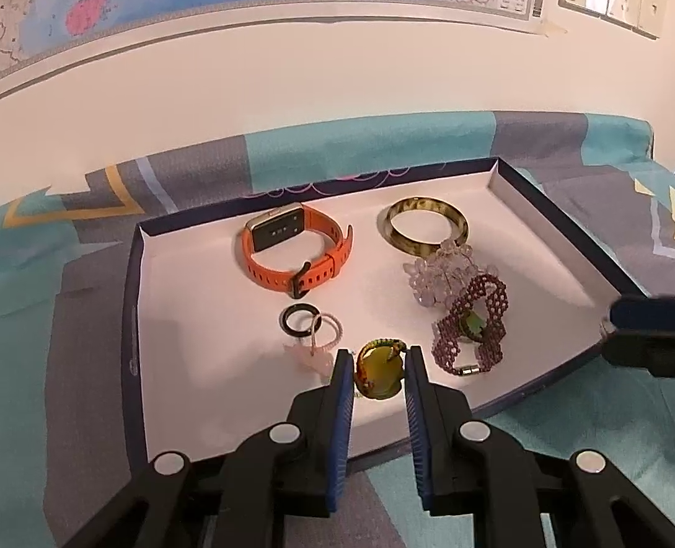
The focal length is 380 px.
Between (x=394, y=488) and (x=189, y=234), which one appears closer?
(x=394, y=488)

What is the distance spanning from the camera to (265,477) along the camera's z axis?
0.068 metres

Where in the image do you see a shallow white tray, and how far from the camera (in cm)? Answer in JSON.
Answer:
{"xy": [200, 310], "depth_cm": 22.1}

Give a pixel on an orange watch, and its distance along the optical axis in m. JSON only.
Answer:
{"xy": [299, 251], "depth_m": 0.258}

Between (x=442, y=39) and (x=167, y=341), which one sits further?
(x=442, y=39)

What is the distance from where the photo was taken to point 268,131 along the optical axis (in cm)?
30.3

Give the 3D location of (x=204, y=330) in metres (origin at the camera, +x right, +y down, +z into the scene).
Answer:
(-0.078, 0.033, 0.211)

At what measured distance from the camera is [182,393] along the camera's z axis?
0.182 m

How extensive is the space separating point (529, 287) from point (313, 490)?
0.216 meters

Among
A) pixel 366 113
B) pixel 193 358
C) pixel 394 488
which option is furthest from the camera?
pixel 366 113

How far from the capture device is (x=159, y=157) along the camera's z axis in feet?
0.918

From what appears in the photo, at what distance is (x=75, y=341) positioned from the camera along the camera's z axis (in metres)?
0.200

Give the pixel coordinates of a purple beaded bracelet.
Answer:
(473,325)

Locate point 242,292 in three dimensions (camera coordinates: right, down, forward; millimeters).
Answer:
(-59, 11, 231)

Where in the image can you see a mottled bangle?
(423,232)

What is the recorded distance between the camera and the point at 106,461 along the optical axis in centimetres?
15.1

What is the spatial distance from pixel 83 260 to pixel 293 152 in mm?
195

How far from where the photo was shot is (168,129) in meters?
0.277

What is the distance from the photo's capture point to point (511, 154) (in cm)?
38.2

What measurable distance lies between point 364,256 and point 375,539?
173mm

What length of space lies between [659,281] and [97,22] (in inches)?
19.48
